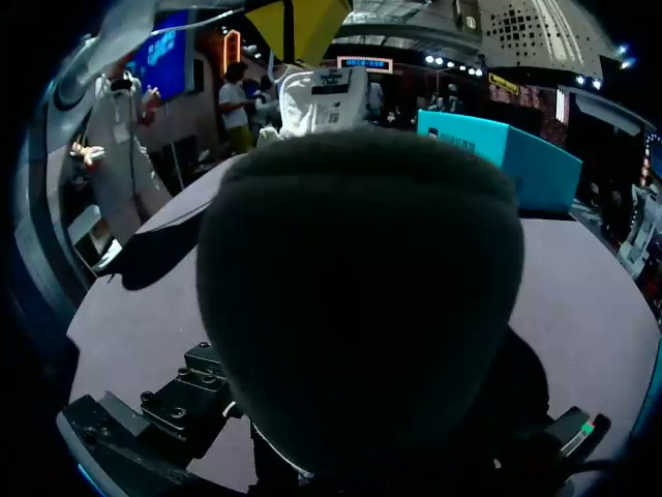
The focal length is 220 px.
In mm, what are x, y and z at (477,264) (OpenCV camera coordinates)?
(23, 2, 34)

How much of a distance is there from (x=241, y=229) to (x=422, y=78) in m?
5.99

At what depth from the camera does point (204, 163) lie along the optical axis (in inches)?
95.64

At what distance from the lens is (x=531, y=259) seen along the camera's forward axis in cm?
19.1

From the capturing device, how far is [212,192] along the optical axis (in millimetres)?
386

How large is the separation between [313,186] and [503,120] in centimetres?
574.4

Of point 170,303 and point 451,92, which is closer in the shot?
point 170,303

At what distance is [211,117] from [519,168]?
4.35 m

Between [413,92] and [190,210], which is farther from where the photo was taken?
[413,92]

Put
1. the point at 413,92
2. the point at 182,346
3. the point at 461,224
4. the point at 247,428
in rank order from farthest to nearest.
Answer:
the point at 413,92, the point at 182,346, the point at 247,428, the point at 461,224

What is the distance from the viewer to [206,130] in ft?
9.19

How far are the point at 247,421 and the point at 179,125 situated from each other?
3937 millimetres

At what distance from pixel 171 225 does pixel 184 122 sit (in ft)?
12.06

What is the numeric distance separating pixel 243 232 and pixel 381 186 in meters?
0.03

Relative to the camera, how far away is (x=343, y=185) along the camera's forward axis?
0.04 meters

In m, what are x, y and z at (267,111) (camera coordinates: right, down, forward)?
(-0.996, -1.827, 2.218)

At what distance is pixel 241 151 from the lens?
7.063ft

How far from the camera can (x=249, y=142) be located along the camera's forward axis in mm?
2163

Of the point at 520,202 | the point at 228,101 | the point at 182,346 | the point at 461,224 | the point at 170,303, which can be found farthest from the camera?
the point at 228,101

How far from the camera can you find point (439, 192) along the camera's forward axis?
3.4 cm

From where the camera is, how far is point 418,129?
0.52m

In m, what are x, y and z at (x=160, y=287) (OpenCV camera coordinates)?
(-0.194, 0.034, 0.166)

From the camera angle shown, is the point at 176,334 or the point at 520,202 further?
the point at 520,202
